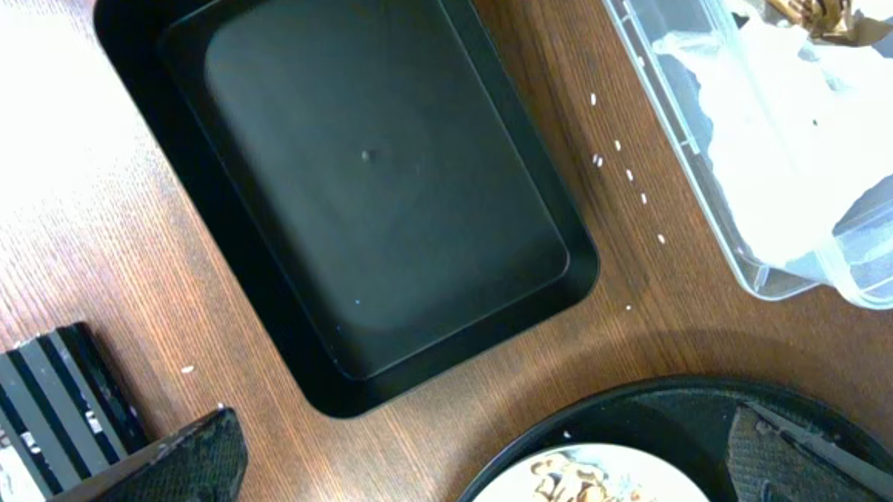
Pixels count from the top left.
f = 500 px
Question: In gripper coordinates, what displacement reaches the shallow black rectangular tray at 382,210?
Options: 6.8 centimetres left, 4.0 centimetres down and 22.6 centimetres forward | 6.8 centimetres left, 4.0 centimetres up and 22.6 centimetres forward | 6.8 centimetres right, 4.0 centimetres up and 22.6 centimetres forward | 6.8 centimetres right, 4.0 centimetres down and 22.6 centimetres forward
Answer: 6.8 centimetres left, 4.0 centimetres down and 22.6 centimetres forward

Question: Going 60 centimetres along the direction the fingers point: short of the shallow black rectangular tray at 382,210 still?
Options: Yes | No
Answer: No

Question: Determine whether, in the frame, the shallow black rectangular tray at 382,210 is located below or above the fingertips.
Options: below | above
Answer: above

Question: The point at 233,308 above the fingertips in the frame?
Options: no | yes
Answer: yes

